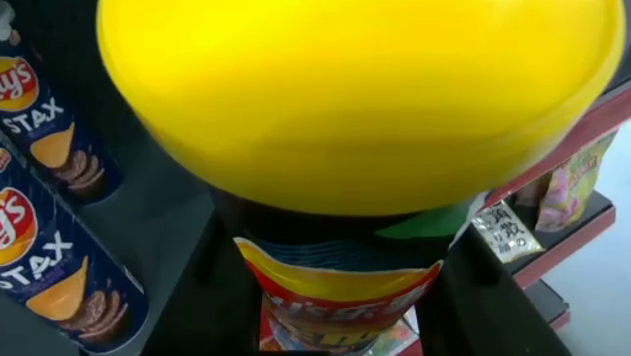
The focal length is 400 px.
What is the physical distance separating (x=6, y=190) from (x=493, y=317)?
234 millimetres

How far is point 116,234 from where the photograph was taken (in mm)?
408

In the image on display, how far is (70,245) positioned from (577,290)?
142.8cm

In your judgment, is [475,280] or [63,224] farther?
[63,224]

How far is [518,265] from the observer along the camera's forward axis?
780 mm

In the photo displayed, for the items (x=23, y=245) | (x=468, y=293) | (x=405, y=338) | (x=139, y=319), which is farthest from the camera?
(x=405, y=338)

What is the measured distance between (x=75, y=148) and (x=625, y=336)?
4.786 ft

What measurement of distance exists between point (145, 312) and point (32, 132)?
0.200 metres

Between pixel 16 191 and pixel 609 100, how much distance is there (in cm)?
53.1

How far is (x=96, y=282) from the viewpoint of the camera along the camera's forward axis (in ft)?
0.905

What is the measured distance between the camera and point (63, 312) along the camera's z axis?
26.2 centimetres

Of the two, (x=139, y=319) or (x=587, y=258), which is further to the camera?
(x=587, y=258)

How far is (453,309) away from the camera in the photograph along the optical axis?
0.248 ft

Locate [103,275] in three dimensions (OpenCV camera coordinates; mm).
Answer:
(-152, 70, 282)

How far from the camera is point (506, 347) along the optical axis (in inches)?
2.70

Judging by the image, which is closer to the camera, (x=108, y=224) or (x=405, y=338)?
(x=108, y=224)

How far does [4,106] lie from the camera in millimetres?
342

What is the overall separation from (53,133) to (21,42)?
84mm

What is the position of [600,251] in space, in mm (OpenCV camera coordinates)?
(922, 239, 1322)

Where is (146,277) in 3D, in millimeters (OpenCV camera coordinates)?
(-157, 93, 369)

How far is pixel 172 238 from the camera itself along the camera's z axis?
39.7cm

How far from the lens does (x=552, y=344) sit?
0.069m

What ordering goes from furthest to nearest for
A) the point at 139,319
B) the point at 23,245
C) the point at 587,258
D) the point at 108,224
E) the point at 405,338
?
the point at 587,258, the point at 405,338, the point at 108,224, the point at 139,319, the point at 23,245
